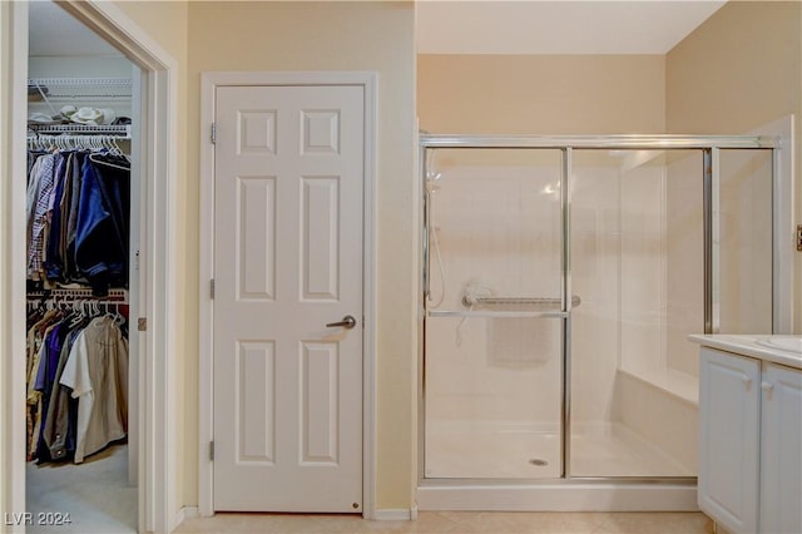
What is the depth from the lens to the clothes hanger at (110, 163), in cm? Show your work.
Opposite edges: (89, 158), (130, 164)
Actual size across the line of sight ≈ 24.0 cm
Size in pixels = √((130 - 89)² + (164 - 158)²) = 41 px
Focal length ≈ 420 px
Depth = focal length × actual size / size in pixels = 420 × 24.0 / 41 = 245.9 cm
